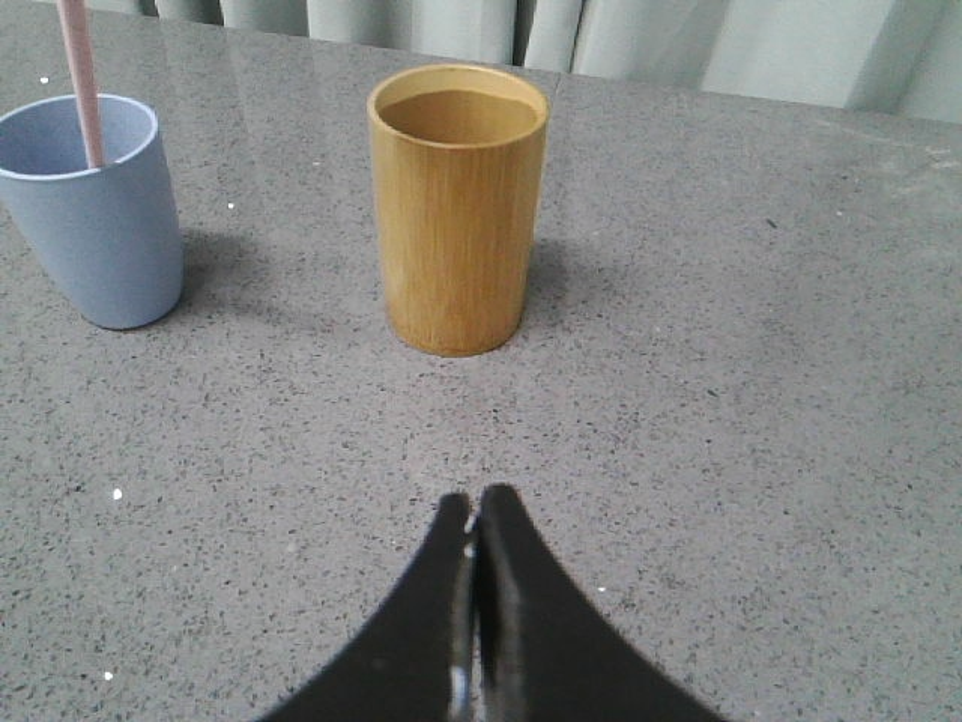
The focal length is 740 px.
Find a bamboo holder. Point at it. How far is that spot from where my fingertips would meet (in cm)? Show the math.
Where the fingertips would meet: at (494, 546), depth ≈ 11.7 cm
Bamboo holder: at (456, 128), depth ≈ 37.2 cm
Forward = object depth - fingertip depth = 37.2 - 11.7 = 25.5 cm
Right of the fingertips ≈ -1.3 cm
Down from the fingertips ≈ -14.0 cm
Straight-line distance = √(forward² + right² + down²) = √(25.5² + (-1.3)² + (-14.0)²) = 29.1 cm
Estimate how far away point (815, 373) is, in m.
0.408
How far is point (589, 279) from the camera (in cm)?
45.7
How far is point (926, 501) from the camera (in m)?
0.351
